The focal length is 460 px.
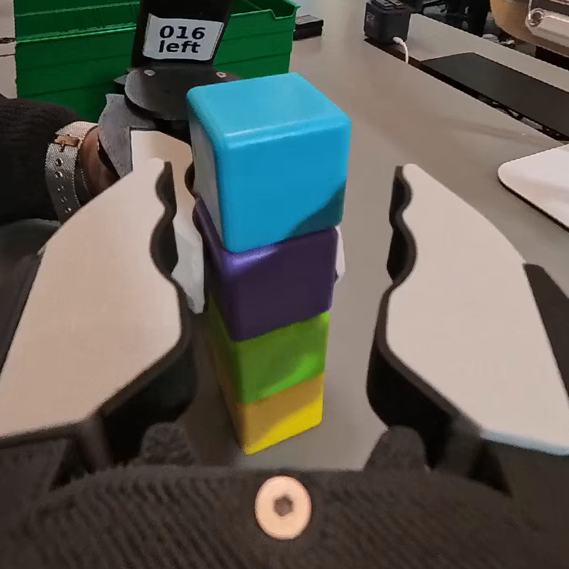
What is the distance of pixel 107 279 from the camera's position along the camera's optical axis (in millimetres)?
87

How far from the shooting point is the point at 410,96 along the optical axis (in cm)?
51.4

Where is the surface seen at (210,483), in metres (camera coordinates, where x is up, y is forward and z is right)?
(-0.022, 0.058, -0.008)

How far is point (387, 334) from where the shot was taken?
79 mm

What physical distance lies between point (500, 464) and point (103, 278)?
0.070 m

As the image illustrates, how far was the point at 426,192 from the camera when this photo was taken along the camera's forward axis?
111 millimetres

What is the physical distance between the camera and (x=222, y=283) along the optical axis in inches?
5.88

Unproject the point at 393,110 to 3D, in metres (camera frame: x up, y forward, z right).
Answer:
(0.199, 0.489, 0.123)

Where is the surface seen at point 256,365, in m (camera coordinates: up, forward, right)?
(-0.027, 0.182, -0.010)

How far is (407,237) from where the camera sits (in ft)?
0.323

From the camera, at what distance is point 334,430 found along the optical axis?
0.247 m

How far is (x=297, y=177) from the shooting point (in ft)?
0.418

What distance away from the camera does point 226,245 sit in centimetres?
13.9
